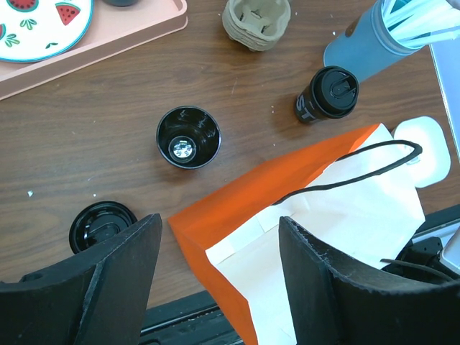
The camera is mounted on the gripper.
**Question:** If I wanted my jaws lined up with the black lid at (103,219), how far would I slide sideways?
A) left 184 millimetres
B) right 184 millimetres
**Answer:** A

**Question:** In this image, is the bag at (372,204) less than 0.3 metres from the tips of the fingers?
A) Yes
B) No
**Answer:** A

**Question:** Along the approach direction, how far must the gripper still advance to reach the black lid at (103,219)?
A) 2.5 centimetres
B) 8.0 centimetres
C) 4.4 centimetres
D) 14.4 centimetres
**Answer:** D

